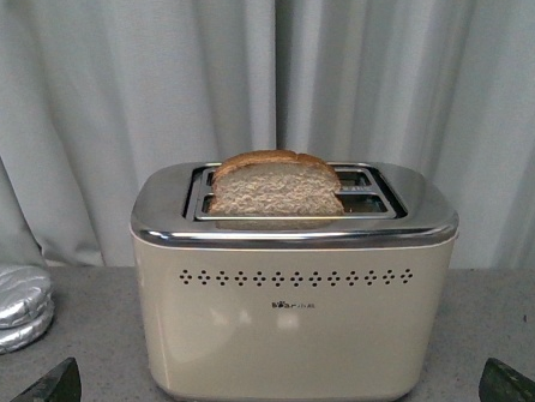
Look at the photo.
**Right or left: which way to slide the gripper toward the large beige-champagne metal toaster at [293, 318]?
a: right
b: left**
a

**How far ahead along the tool axis is the large beige-champagne metal toaster at [293, 318] from the TCP?
a: 5.4 inches
b: 8.7 inches**
b

